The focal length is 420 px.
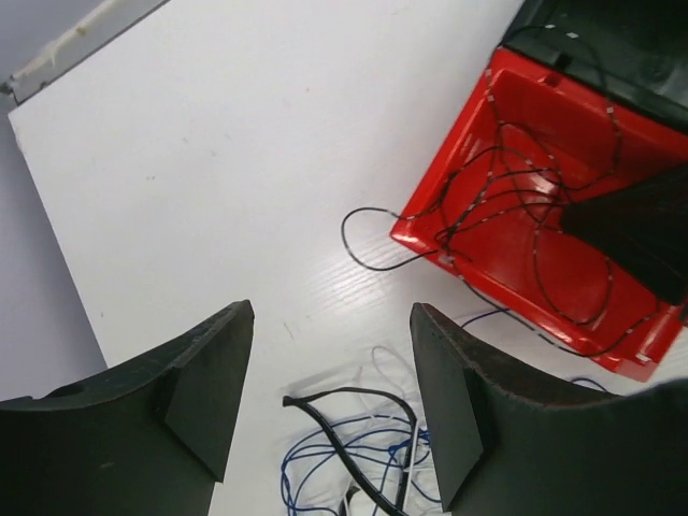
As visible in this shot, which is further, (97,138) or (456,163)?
(97,138)

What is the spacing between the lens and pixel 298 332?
1.105 ft

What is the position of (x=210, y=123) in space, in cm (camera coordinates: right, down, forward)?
(-11.4, -11.7, 34.9)

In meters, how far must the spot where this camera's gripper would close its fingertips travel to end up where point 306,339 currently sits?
0.193

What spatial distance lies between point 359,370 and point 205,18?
31.4 centimetres

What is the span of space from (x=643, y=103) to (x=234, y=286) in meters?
0.295

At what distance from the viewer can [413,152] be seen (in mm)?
311

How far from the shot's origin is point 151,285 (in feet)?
1.206

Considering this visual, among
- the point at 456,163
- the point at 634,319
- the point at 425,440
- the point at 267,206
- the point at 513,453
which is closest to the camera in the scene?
the point at 513,453

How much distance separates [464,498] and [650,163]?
22.1 cm

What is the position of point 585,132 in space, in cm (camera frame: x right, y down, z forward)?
(13.5, -7.4, 23.6)

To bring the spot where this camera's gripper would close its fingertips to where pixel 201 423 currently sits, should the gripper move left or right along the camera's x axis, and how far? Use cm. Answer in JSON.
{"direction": "left", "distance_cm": 2.9}

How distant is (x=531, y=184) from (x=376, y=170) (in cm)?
11.0

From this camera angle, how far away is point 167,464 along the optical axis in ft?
0.268

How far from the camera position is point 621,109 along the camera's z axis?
0.209m

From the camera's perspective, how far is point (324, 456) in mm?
335

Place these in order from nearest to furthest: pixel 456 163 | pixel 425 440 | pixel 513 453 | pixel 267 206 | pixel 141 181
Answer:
pixel 513 453
pixel 456 163
pixel 425 440
pixel 267 206
pixel 141 181

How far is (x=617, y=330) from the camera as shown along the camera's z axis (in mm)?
277

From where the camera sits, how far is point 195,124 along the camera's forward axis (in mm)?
352

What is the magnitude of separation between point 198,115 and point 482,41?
230mm

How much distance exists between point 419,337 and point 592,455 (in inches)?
3.54

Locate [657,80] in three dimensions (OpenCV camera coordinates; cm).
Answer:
(15.1, -9.0, 20.3)

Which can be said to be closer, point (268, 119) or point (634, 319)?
point (634, 319)

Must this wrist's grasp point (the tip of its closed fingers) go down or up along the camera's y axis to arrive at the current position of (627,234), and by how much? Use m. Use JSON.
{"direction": "up", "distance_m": 0.032}

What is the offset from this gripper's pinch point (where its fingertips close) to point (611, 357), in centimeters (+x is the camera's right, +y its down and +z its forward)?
(15.0, 3.5, 7.8)

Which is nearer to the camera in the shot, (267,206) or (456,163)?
(456,163)

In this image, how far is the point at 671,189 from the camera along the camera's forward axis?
0.199 metres
